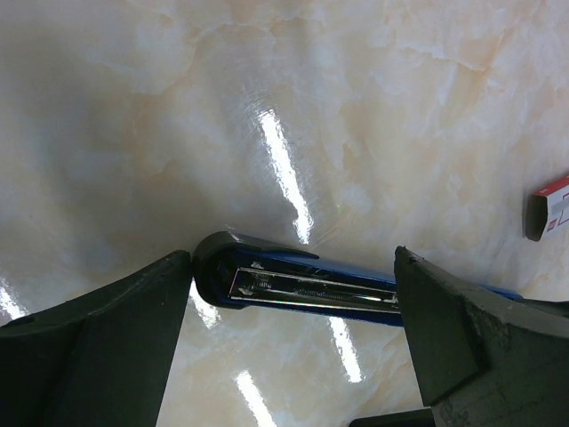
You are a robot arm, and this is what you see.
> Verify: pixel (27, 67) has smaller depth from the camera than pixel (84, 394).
no
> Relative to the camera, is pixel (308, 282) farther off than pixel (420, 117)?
no
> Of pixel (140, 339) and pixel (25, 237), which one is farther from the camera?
pixel (25, 237)
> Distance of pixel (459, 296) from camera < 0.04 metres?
no
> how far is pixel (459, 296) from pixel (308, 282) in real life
0.076 metres
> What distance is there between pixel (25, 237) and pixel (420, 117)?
0.198 metres
